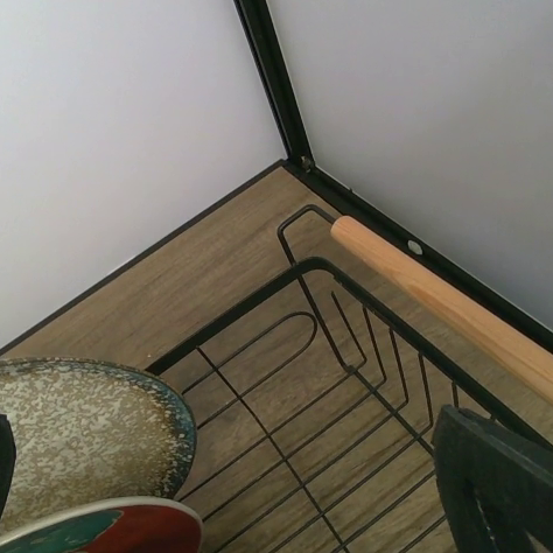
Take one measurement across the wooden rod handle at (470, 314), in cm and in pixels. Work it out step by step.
Physical size ≈ 1.7 cm
Opposite edges: (458, 332), (478, 305)
Apparent size = √((478 − 458)² + (332 − 305)²) = 34 px
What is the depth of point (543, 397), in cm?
19.8
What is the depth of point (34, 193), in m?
0.604
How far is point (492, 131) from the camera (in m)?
0.361
